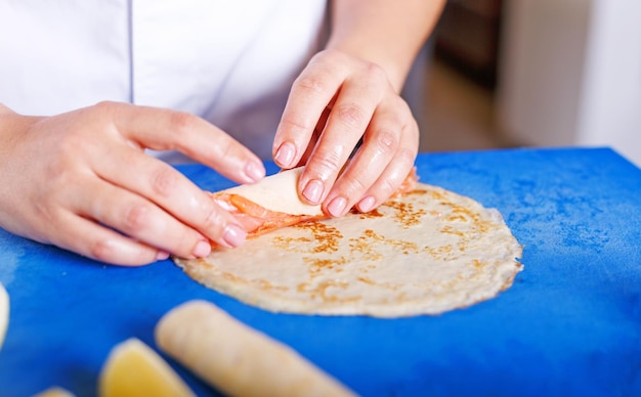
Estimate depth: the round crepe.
Approximately 22.5 in.
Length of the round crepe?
About 7.1 in, I think.
